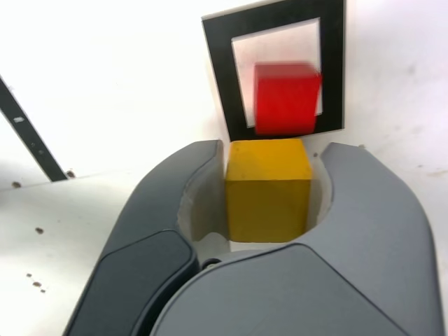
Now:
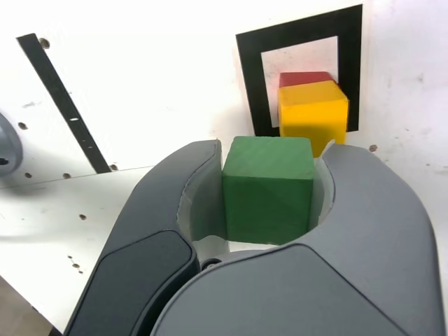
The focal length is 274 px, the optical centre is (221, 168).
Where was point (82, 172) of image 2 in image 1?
[33, 181]
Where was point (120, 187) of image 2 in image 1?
[78, 198]
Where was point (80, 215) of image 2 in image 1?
[36, 229]
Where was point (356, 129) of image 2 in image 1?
[341, 127]
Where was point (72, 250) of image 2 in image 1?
[31, 267]
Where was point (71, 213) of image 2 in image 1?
[26, 226]
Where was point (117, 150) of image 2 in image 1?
[73, 154]
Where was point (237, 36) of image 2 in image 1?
[203, 20]
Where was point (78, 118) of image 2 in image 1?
[24, 118]
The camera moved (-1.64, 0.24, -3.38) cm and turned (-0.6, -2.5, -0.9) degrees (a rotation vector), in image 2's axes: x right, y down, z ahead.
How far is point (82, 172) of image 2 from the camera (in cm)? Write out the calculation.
In image 1: (33, 181)
Lens distortion: small
Corrected for the turn = (33, 181) rotated by (0.6, 2.5, 0.9) degrees = (50, 175)
Parallax in x = 50 - 82 = -32 px
Pixels from centre = 50 - 221 = -171 px
Depth = (focal length * move right - pixels from centre * move ahead) / parallax = (274 * (-1.64) - (-171) * (-3.38)) / (-32) = (-449.36 - 577.98) / (-32) = -1027.34 / (-32) = 32.1 cm
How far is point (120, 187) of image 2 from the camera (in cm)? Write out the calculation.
In image 1: (78, 198)
Lens distortion: small
Corrected for the turn = (78, 198) rotated by (0.6, 2.5, 0.9) degrees = (93, 192)
Parallax in x = 93 - 120 = -27 px
Pixels from centre = 93 - 221 = -128 px
Depth = (focal length * move right - pixels from centre * move ahead) / parallax = (274 * (-1.64) - (-128) * (-3.38)) / (-27) = (-449.36 - 432.64) / (-27) = -882 / (-27) = 32.7 cm
